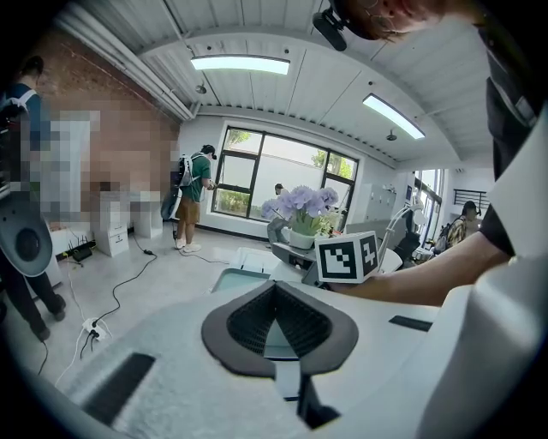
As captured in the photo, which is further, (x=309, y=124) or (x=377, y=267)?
(x=309, y=124)

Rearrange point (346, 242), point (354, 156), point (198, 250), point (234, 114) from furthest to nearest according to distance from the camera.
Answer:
point (354, 156), point (234, 114), point (198, 250), point (346, 242)

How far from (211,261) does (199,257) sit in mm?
196

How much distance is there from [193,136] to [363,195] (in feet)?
13.899

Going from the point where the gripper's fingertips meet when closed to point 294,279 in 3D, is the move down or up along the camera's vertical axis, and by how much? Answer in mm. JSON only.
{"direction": "down", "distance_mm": 71}

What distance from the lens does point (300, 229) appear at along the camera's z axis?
0.861 ft

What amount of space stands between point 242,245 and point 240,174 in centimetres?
164.3

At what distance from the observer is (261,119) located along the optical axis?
241.9 cm

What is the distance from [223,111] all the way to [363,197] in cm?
377.7

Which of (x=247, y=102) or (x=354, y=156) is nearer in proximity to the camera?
(x=247, y=102)

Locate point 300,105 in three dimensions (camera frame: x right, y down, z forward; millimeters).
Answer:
(512, -2132, 2001)

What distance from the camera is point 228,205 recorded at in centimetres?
302.0

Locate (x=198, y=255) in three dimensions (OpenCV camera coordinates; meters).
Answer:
(-1.177, 0.589, 1.797)

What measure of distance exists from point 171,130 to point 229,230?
265.5cm

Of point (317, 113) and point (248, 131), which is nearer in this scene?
point (317, 113)

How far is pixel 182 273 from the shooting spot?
131.8cm

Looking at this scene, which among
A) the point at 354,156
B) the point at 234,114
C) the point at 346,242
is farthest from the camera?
the point at 354,156

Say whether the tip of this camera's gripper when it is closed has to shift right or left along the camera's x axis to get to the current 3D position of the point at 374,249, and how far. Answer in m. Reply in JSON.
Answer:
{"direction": "right", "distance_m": 0.147}

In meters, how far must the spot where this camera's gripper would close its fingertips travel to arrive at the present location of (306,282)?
0.121

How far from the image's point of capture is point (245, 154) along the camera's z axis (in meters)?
2.845

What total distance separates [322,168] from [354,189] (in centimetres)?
106.5

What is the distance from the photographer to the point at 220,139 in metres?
2.534

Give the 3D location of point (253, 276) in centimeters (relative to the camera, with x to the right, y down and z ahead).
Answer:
(-7.1, 19.8, 40.6)

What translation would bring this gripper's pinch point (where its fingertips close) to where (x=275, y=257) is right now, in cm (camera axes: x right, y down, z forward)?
(-0.3, 14.0, 49.0)

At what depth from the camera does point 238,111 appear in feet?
7.638

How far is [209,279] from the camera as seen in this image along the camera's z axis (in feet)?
4.509

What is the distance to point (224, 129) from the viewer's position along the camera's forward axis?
255.2 cm
